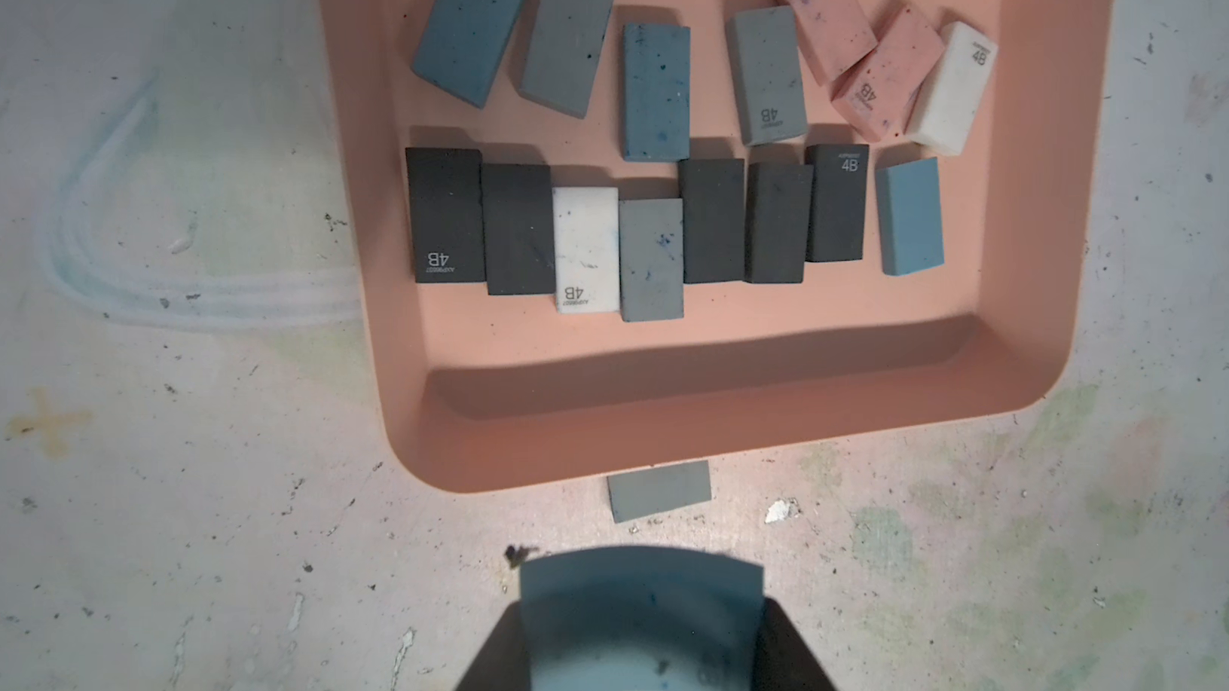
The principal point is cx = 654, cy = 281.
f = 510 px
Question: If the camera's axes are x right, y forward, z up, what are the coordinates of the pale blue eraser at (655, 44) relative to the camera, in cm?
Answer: (0.5, 18.3, 9.3)

